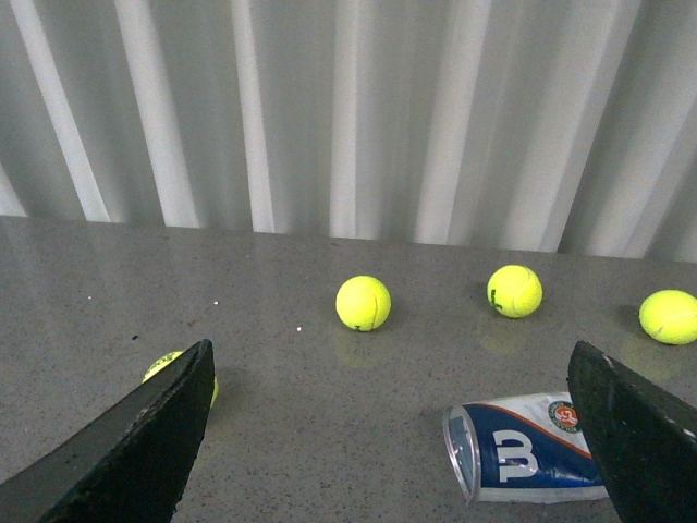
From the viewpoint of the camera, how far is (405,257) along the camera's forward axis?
27.93 inches

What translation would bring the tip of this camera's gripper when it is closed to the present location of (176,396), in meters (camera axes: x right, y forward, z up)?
(-0.041, -0.021, -0.002)

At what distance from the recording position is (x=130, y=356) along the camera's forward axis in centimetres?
48.9

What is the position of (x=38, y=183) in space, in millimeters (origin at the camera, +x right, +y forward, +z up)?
(-560, 780, 153)

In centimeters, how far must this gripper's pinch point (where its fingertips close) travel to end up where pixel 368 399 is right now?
36.7

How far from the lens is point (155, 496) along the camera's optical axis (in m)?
0.08

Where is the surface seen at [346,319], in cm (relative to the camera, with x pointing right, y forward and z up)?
(-0.1, 52.8, -6.3)

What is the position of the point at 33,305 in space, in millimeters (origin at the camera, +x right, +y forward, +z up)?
(-413, 565, -49)

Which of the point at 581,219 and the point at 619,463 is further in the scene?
the point at 581,219

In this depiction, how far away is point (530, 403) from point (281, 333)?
0.29m

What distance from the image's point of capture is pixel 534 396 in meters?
0.39

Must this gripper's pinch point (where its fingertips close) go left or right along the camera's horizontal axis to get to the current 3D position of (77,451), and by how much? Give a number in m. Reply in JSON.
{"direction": "left", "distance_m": 0.050}

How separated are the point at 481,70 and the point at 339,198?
283 millimetres

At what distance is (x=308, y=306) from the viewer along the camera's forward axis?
0.58 metres

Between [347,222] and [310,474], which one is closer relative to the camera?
[310,474]

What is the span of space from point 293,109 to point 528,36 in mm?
345

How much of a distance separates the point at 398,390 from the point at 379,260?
271 millimetres

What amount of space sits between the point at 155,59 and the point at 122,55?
63 millimetres

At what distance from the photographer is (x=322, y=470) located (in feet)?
1.24

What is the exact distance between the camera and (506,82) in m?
0.62

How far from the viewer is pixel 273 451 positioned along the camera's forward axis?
393 mm

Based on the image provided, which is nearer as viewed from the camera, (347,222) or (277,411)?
(277,411)

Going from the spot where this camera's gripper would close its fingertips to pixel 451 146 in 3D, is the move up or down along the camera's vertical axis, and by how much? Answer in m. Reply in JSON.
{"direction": "up", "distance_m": 0.206}

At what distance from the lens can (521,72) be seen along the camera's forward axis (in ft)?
2.01

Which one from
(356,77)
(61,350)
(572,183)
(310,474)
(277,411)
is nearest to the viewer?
(310,474)

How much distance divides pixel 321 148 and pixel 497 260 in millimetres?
338

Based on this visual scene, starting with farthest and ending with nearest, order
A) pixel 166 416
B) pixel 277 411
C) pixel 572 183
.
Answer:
pixel 572 183 > pixel 277 411 > pixel 166 416
